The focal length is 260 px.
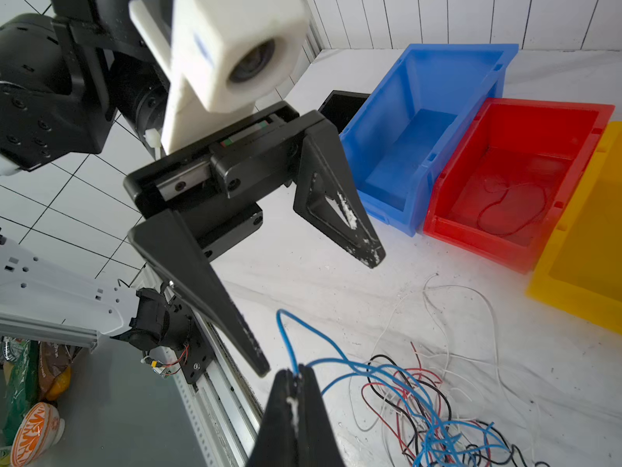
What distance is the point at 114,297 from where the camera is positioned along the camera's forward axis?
39.4 cm

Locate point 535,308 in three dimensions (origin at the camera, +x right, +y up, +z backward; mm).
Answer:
(253, -80, -313)

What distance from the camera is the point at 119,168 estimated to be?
1.925 feet

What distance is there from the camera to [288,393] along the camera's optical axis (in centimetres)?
7.7

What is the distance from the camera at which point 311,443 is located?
6.2 centimetres

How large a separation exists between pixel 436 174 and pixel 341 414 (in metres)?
0.317

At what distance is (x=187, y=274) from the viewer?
0.111 m

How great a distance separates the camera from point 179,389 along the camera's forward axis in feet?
1.588

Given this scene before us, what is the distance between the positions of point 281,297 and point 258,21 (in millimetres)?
438

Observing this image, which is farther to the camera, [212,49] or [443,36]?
[443,36]

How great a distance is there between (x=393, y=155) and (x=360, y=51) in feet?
1.211

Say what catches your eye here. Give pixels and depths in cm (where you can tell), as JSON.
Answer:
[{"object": "red plastic bin", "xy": [537, 104], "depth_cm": 33.2}, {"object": "blue plastic bin", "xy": [392, 190], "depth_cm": 46.0}, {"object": "black tray", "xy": [341, 105], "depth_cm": 53.9}, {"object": "single red cable", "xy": [481, 215]}, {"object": "yellow plastic bin", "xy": [600, 319], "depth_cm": 27.0}]

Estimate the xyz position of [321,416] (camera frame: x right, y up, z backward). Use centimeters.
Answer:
(0.3, -4.6, -7.0)

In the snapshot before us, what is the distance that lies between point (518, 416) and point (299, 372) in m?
0.318

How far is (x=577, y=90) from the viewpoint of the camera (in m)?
0.398

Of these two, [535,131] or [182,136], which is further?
[535,131]

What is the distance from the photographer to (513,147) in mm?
394

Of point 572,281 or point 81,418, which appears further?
point 81,418
